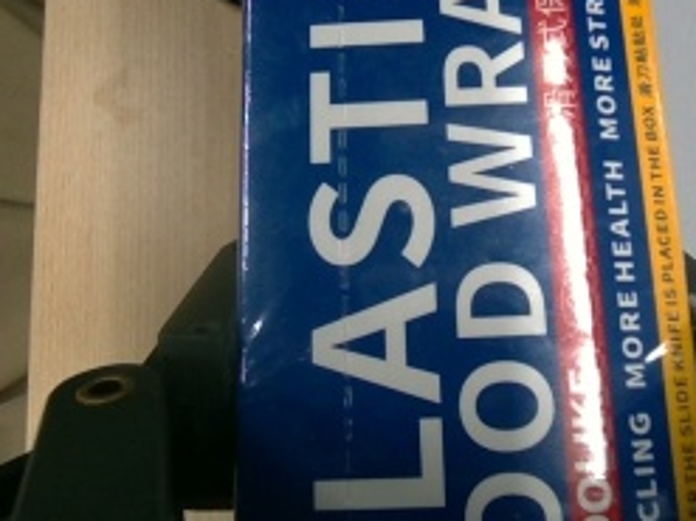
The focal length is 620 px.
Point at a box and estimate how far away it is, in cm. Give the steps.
Position in the image: (474, 454)
Opposite edges: (243, 256), (680, 256)
Span in pixels = 680 - 243 = 437 px
Real span: about 4.3 cm
Distance = focal length * real span / span in pixels = 620 * 4.3 / 437 = 6.1 cm
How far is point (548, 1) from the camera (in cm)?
6.4
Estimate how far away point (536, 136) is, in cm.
6.1
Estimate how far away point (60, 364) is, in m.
0.18
